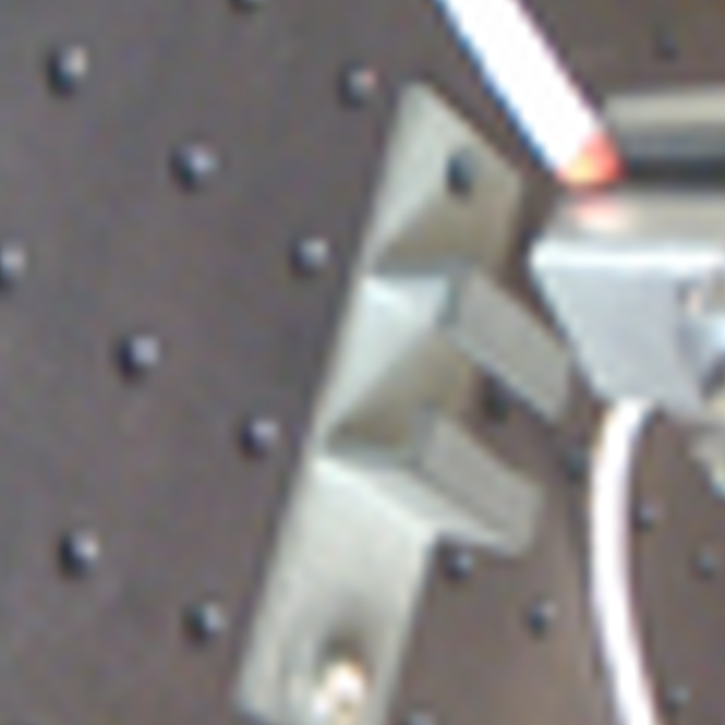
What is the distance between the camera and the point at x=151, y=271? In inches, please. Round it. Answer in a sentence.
From the lens, the point at x=151, y=271 is about 8 in away.

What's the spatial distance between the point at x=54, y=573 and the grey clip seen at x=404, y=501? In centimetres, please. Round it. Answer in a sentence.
Taking depth into account, the point at x=54, y=573 and the grey clip seen at x=404, y=501 are 6 cm apart.

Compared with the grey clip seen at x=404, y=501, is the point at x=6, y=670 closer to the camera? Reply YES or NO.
YES

